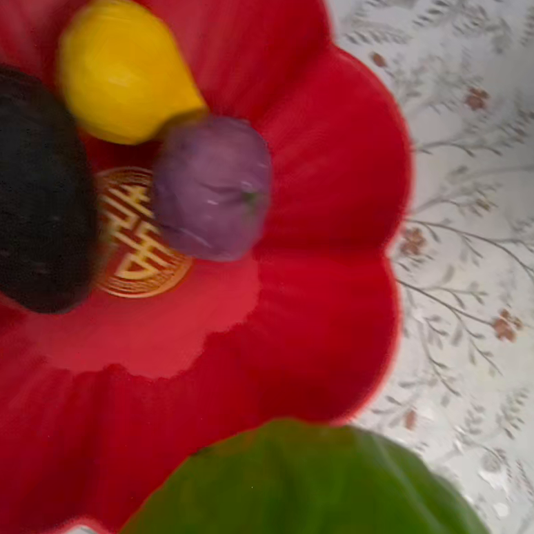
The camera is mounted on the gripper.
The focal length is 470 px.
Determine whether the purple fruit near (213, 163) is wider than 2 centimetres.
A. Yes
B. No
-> A
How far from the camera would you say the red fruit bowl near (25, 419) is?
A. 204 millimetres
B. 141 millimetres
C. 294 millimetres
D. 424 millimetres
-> A
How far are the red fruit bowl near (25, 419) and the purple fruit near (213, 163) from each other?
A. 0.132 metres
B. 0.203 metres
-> A
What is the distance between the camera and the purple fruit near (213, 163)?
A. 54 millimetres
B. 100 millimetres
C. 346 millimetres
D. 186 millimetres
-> D
